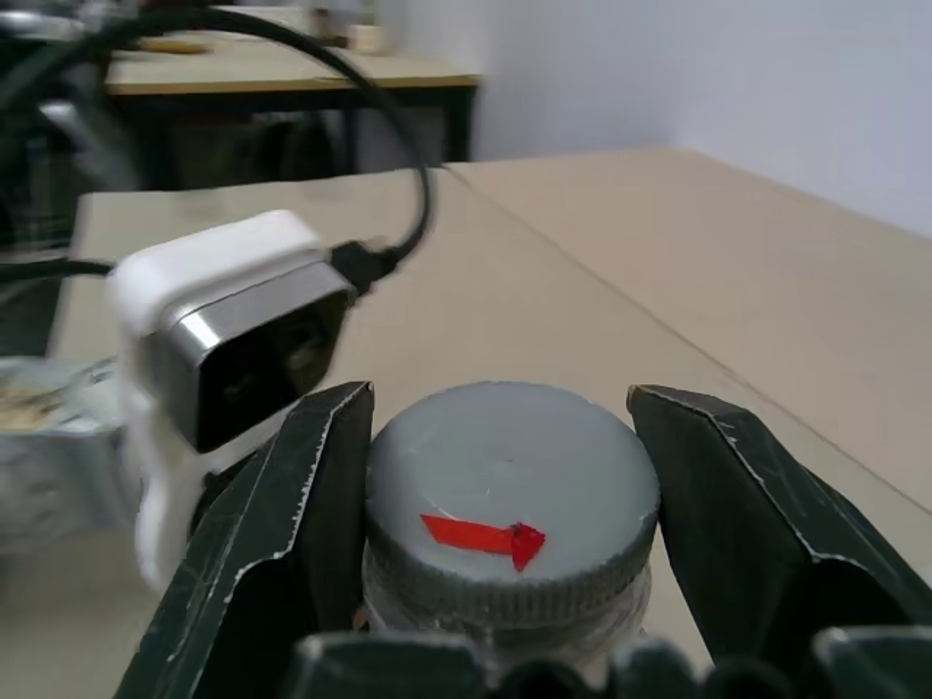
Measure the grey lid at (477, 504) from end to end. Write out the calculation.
Physical size ≈ 4.1 cm
Edges: (367, 504), (657, 504)
Size in the image = 657 − 367 = 290 px
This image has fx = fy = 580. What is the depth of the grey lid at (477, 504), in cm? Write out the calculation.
Distance = focal length × physical size / size in the image = 580 × 4.1 / 290 = 8.2 cm
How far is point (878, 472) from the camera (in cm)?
29.5
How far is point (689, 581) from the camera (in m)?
0.081
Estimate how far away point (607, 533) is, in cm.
7.6
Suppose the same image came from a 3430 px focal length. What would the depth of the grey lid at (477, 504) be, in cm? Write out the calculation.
Distance = focal length × physical size / size in the image = 3430 × 4.1 / 290 = 48.5 cm
